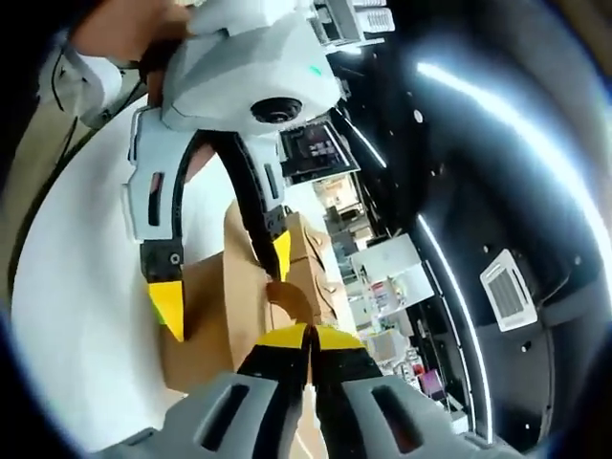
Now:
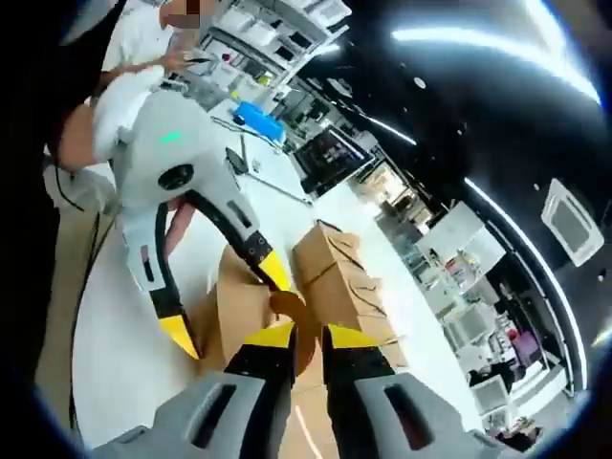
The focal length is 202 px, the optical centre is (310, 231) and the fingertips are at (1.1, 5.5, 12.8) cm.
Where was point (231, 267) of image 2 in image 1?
[235, 236]
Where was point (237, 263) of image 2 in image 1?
[241, 233]
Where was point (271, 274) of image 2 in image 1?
[280, 258]
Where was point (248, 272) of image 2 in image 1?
[249, 246]
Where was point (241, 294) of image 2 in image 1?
[243, 271]
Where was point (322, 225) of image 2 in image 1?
[301, 215]
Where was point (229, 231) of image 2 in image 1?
[254, 196]
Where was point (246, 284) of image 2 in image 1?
[248, 261]
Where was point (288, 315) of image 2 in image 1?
[283, 307]
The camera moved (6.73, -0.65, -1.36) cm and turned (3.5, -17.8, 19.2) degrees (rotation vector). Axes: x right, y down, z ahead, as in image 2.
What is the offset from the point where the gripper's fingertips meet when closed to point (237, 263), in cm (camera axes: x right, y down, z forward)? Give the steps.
In image 1: (241, 233)
Lens distortion: small
Without the rotation = (241, 233) rotated by (-3.5, 17.8, -19.2) degrees = (311, 256)
Disparity in x = 311 − 237 = 74 px
Pixels from centre = 311 − 310 = 1 px
Depth = (focal length × move right − pixels from centre × move ahead) / disparity = (202 × 6.73 − 1 × (-1.36)) / 74 = (1359.46 − (-1.36)) / 74 = 1360.82 / 74 = 18.4 cm
Right of the camera ≈ -7.0 cm
Down from the camera ≈ 3.1 cm
Offset = (right, down, depth) − fingertips = (-7.0, 3.1, 18.4) − (1.1, 5.5, 12.8) = (-8.1, -2.4, 5.6) cm
Would closing now pinch that exact spot? no
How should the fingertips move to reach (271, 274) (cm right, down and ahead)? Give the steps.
In image 1: (280, 258)
Lens distortion: small
Without the rotation = (280, 258) rotated by (-3.5, 17.8, -19.2) degrees = (355, 269)
Disparity in x = 355 − 271 = 84 px
Pixels from centre = 355 − 310 = 45 px
Depth = (focal length × move right − pixels from centre × move ahead) / disparity = (202 × 6.73 − 45 × (-1.36)) / 84 = (1359.46 − (-61.2)) / 84 = 1420.66 / 84 = 16.9 cm
Right of the camera ≈ -3.4 cm
Down from the camera ≈ 3.8 cm
Offset = (right, down, depth) − fingertips = (-3.4, 3.8, 16.9) − (1.1, 5.5, 12.8) = (-4.5, -1.7, 4.1) cm
Would closing now pinch that exact spot? no
